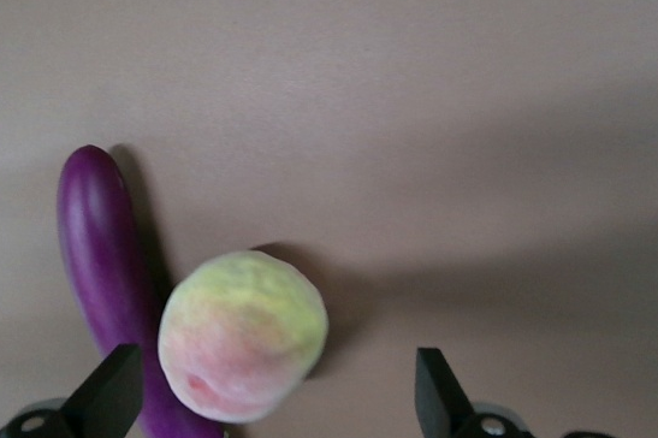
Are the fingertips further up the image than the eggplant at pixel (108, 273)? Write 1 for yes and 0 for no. 0.
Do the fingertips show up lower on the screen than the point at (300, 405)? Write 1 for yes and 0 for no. 0.
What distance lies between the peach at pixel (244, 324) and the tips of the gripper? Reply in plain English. The gap between the jaw tips and the peach at pixel (244, 324) is about 3.2 centimeters.
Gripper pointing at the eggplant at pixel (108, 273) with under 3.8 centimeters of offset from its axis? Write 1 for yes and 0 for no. 0
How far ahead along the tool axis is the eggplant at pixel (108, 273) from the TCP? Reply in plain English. The gripper's remaining advance to be level with the eggplant at pixel (108, 273) is 6.6 centimeters.
